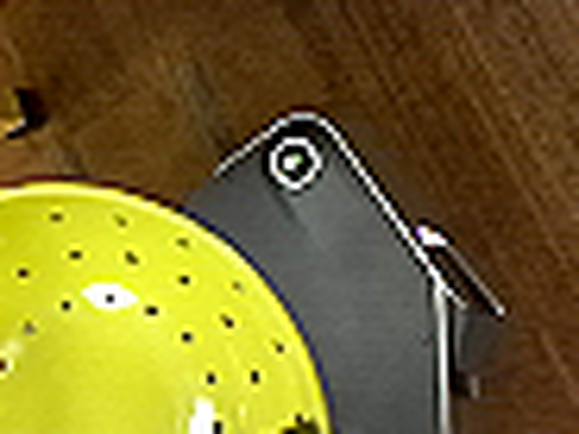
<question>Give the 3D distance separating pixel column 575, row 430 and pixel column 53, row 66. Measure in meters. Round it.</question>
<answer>1.07 meters</answer>
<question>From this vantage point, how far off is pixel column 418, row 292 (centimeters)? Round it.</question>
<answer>59 centimeters</answer>
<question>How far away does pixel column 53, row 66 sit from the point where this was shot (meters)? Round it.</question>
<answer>1.08 meters</answer>
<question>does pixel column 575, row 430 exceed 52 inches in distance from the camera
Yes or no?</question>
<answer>no</answer>
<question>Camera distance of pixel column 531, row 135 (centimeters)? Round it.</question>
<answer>81 centimeters</answer>
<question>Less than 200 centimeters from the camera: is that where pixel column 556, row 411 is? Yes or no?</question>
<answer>yes</answer>
